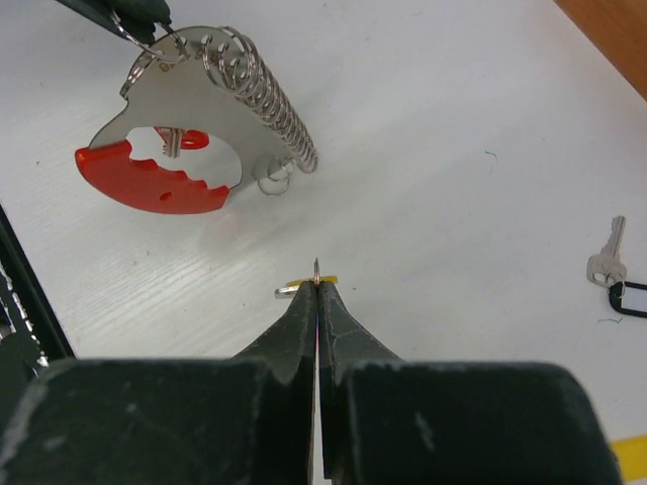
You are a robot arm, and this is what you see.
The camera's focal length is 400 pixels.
What distance is there between point (210, 33) and point (456, 116)? Measure in millimetres. Use a full sentence.
Going straight from point (210, 33) to point (456, 116) covers 201 millimeters.
depth check: point (540, 147) beyond point (210, 33)?
Yes.
Seen from the camera, which is farther off, point (587, 408) or point (468, 201)? Use a full sentence.
Comparing point (587, 408) with point (468, 201), the object at greater depth is point (468, 201).
What's the camera depth reading for point (456, 116)? Measure in millimetres. Use a full sentence.
From the viewpoint of this photo, point (456, 116) is 282 millimeters away.
